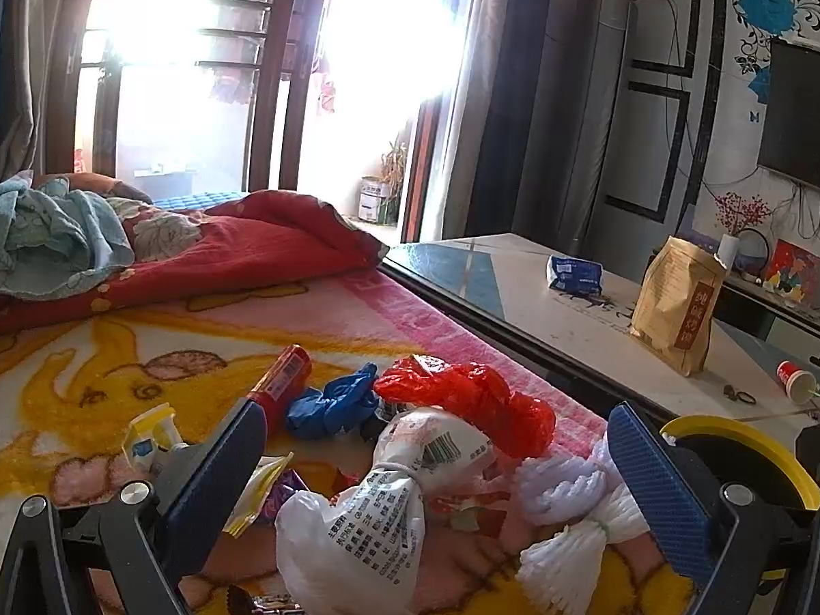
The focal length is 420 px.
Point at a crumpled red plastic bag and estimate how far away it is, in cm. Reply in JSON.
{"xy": [476, 394], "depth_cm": 28.5}
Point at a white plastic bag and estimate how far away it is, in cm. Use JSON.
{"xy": [367, 537], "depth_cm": 15.8}
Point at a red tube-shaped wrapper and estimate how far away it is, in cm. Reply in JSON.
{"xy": [285, 380], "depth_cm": 31.0}
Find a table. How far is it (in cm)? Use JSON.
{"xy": [579, 312], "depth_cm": 98.9}
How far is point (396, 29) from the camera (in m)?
2.17
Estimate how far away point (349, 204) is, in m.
3.09
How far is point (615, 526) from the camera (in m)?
0.22
